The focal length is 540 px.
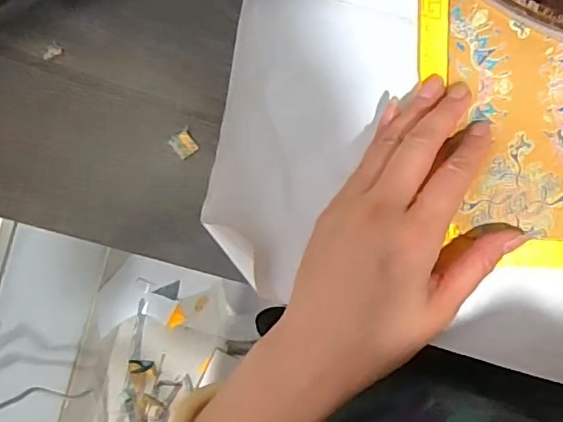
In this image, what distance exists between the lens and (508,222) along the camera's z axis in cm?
29.0

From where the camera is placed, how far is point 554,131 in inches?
11.24

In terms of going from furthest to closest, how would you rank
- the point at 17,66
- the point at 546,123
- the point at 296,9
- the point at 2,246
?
the point at 2,246, the point at 17,66, the point at 296,9, the point at 546,123

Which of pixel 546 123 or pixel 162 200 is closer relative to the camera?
pixel 546 123

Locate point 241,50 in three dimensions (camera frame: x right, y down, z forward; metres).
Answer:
(-0.021, -0.095, 0.327)

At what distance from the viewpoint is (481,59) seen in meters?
0.295

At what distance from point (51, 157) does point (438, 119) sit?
237mm

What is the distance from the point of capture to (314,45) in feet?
1.060

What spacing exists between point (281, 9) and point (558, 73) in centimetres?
16.6

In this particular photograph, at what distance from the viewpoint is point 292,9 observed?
32.5 centimetres

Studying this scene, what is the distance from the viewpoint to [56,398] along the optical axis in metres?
0.935

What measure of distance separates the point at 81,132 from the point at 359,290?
0.207m

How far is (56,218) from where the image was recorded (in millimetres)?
355

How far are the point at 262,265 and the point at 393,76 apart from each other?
0.438 ft

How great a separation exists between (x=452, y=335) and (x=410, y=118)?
0.410 feet

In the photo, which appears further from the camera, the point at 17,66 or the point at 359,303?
the point at 17,66

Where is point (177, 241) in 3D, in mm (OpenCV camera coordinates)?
(-59, 18, 332)

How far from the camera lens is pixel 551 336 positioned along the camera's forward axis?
0.292 meters

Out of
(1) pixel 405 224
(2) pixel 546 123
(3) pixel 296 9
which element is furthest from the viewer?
(3) pixel 296 9

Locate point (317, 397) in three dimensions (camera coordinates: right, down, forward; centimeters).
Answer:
(1.8, 8.8, 25.7)

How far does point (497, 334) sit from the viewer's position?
0.299 metres

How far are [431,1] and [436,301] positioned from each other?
0.172 metres

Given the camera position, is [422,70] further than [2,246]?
No
